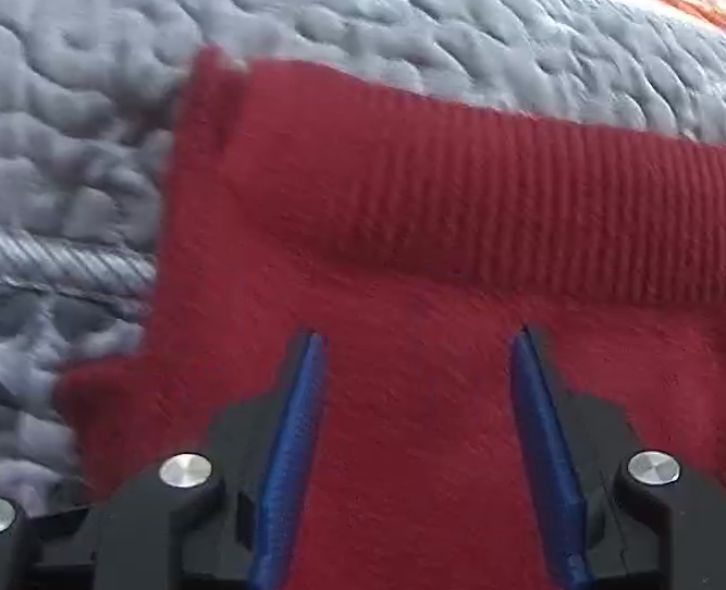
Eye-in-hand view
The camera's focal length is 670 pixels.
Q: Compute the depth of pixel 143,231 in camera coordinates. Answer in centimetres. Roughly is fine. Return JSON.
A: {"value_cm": 20}
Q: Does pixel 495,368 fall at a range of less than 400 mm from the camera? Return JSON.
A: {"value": true}
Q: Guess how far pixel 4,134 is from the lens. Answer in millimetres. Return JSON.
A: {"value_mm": 189}
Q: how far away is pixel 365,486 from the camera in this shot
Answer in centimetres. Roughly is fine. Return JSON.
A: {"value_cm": 20}
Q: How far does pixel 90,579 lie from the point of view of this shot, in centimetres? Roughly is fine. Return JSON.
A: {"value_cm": 7}
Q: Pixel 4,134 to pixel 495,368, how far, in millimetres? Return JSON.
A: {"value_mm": 178}
